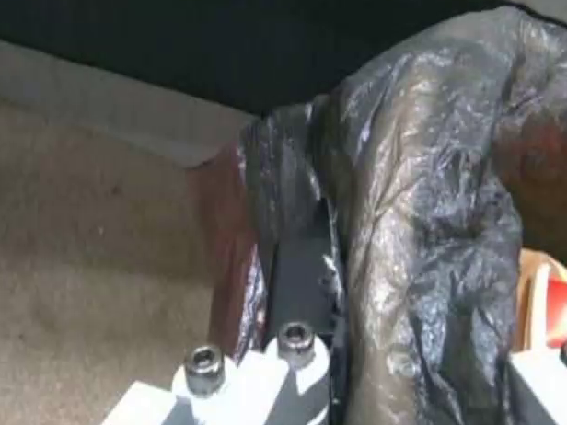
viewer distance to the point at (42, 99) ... 54 cm
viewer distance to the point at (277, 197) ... 15 cm
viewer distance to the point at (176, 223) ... 53 cm
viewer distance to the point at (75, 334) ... 45 cm
